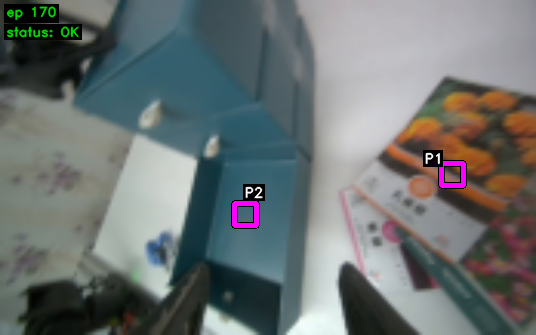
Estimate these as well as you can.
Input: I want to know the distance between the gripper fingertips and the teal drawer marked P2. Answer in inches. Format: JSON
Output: {"answer_in": 8.8}
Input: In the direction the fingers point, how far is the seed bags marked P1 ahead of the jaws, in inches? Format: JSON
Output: {"answer_in": 4.5}
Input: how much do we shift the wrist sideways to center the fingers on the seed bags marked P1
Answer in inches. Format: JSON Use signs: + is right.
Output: {"right_in": 7.7}
